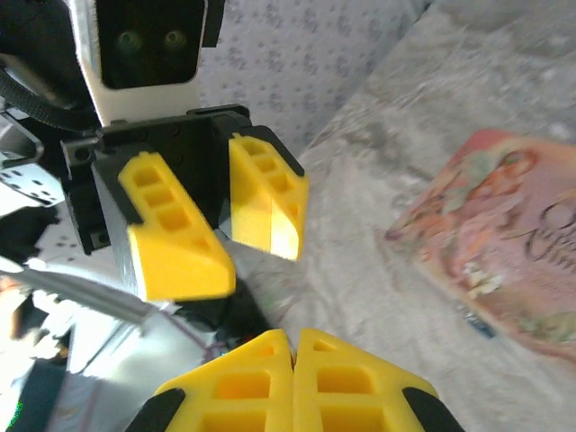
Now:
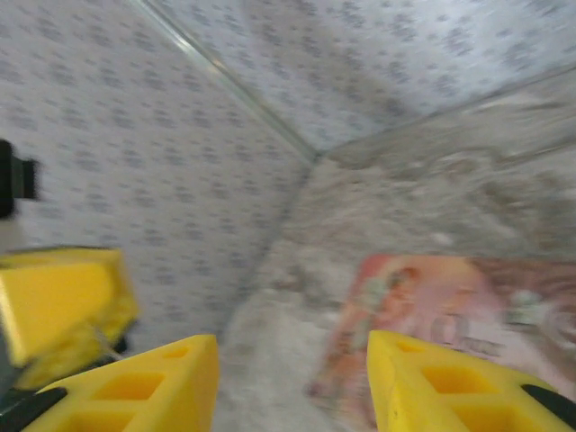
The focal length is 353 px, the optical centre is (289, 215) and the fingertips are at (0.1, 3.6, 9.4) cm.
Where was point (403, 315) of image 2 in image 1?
[508, 194]
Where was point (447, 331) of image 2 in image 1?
[560, 220]
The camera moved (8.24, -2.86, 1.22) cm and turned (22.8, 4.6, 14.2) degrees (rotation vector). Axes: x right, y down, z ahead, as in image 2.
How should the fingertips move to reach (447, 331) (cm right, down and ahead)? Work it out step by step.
Same point in image 1: (560, 220)
Lens distortion: small
With the camera's turn undone = (560, 220) rotated by (-22.8, -4.6, -14.2) degrees = (539, 297)
Disparity in x = 539 - 447 = 92 px
Pixels from centre = 539 - 289 = 250 px
Depth = (focal length × move right - pixels from centre × move ahead) / disparity = (353 × 8.24 - 250 × 1.22) / 92 = (2908.72 - 305) / 92 = 2603.72 / 92 = 28.3 cm
Right of the camera ≈ 12.8 cm
Down from the camera ≈ 9.4 cm
From the fingertips = (right, down, depth) - fingertips = (12.8, 9.4, 28.3) - (0.1, 3.6, 9.4) = (12.7, 5.8, 18.9) cm
Between the fingers? no
